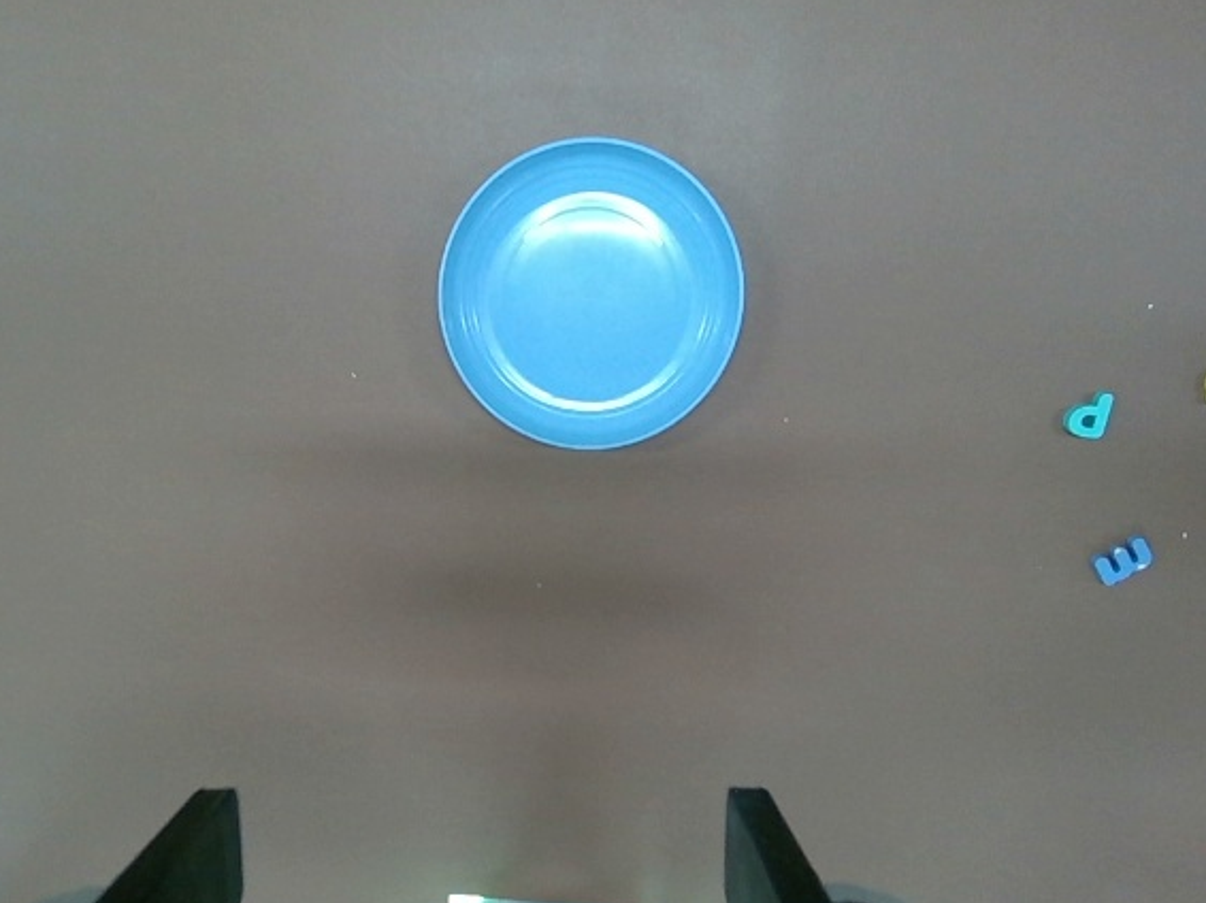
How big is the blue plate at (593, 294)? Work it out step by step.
Actual size ≈ 19.8 cm
Opposite edges: (591, 139), (591, 450)
Size in pixels = 450 - 139 = 311 px
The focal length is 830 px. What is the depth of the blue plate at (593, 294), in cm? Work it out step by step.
Distance from the camera = focal length × actual size / size in pixels = 830 × 19.8 / 311 = 52.8 cm
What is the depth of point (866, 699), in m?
0.626
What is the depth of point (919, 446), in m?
0.574
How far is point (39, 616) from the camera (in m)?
0.638
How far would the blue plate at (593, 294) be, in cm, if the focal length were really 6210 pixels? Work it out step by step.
Distance from the camera = focal length × actual size / size in pixels = 6210 × 19.8 / 311 = 395.4 cm
